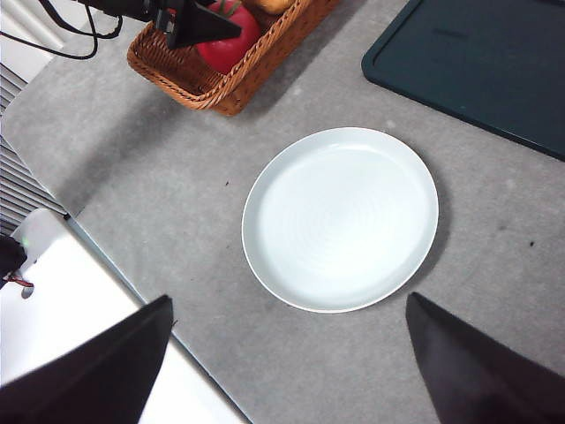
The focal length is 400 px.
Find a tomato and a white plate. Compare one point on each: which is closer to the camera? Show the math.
Tomato: at (224, 49), depth ≈ 46.7 cm
White plate: at (340, 221), depth ≈ 38.0 cm
Compare the depths: 38.0 < 46.7
Closer: white plate
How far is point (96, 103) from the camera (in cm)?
60.8
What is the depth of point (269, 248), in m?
0.394
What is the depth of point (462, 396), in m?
0.091
